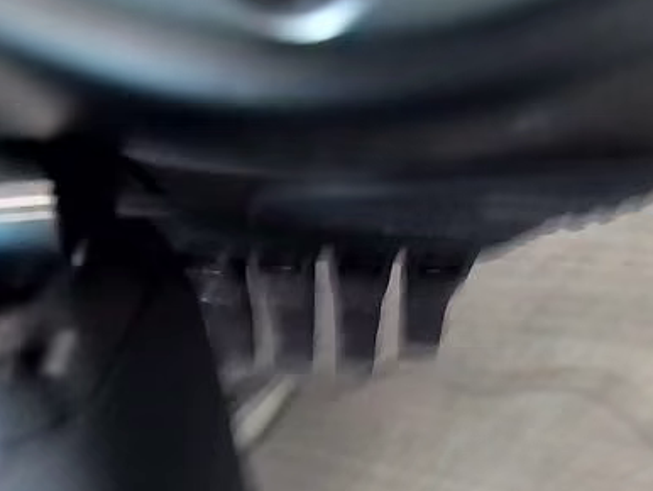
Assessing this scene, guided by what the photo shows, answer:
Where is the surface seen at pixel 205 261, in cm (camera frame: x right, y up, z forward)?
(-1.8, -0.3, 7.7)

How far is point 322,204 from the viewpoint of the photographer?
0.066m

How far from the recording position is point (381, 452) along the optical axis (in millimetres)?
581

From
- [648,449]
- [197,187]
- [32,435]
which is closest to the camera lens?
[32,435]

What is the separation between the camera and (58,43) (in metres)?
0.047

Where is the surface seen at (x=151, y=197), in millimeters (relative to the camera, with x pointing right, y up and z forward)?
(-20, 5, 60)

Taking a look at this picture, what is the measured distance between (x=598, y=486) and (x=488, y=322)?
20.6 cm

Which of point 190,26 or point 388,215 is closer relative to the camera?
point 190,26

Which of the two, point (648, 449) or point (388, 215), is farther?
point (648, 449)

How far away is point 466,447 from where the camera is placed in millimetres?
554

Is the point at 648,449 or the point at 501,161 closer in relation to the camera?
the point at 501,161

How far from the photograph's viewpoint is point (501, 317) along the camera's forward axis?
592 mm

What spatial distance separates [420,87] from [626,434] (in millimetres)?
591

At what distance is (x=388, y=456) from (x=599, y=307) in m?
0.296

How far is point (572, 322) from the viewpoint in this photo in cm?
56.4

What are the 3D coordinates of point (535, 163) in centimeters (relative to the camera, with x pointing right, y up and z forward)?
(2.4, 0.9, 6.0)

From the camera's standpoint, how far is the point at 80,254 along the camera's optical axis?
4.4cm

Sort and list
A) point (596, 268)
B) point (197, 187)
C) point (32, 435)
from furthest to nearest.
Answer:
point (596, 268), point (197, 187), point (32, 435)

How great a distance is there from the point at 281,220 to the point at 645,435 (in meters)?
0.584

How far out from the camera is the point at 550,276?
59.1cm

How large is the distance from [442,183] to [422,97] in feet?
0.047

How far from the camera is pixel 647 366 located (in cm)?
52.5
